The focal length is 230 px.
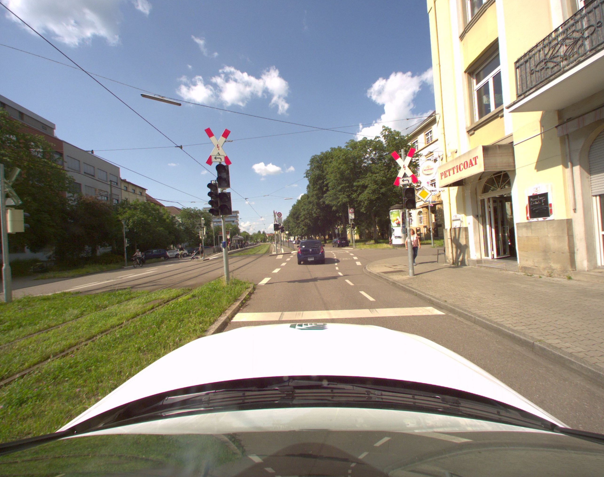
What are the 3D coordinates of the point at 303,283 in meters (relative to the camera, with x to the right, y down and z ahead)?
(0.07, 1.54, 7.92)

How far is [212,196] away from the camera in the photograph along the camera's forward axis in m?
7.51

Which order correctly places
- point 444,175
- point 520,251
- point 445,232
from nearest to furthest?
point 520,251 → point 444,175 → point 445,232

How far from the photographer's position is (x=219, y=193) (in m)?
7.51

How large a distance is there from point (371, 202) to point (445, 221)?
16.3 m

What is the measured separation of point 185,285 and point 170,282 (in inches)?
60.2

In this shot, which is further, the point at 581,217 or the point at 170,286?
the point at 170,286

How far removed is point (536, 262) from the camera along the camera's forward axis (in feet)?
20.2

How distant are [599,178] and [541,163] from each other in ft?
3.77

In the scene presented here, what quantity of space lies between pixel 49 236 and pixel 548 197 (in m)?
32.5

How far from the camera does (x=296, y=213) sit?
2077 inches

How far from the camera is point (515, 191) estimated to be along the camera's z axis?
22.3 feet

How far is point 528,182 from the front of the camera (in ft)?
20.6

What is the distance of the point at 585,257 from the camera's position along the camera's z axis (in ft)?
17.3

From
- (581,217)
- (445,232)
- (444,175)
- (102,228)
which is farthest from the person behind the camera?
(102,228)

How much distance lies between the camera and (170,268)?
16.9 meters

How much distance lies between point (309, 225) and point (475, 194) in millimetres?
48364

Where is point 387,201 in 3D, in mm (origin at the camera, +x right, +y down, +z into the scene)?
(9506, -4053, 25041)

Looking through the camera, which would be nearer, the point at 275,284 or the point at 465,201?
the point at 275,284

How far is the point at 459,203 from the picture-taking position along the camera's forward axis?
29.6 ft

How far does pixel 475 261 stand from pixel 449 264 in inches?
51.5

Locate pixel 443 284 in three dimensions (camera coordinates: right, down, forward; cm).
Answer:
(395, 127, 633)

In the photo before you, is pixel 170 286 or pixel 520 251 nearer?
pixel 520 251
